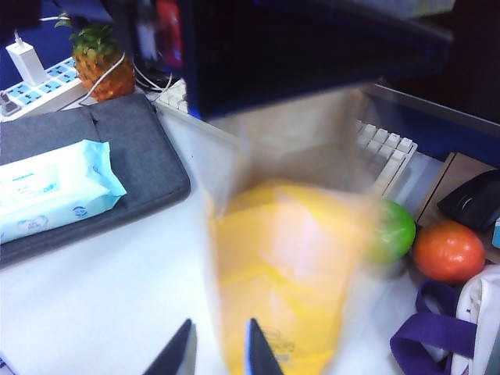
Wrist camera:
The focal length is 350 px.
Measured across, the green fruit at pixel (394, 230) comes to 4.7 centimetres.
In the real world, the longest dimension of the green fruit at pixel (394, 230) is about 7.2 centimetres.
For the small pineapple versus the orange fruit at pixel (449, 249), the deeper object is the small pineapple.
The Euclidean distance from the green fruit at pixel (394, 230) to the small pineapple at pixel (97, 51) measures 55.7 centimetres.
